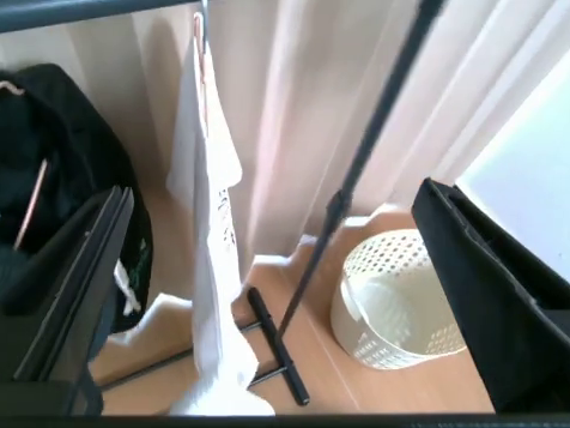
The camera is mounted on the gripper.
Query: The surface at (540, 131) to the surface at (5, 163), how far, in feet?
Result: Around 4.7 feet
Query: Please determine whether the surface at (540, 131) is closer to the camera than the surface at (5, 163). True or false?
Result: False
Query: Please tell me the depth of the surface at (461, 385) as seen from the camera. (Unit: feet)
Result: Around 4.2 feet
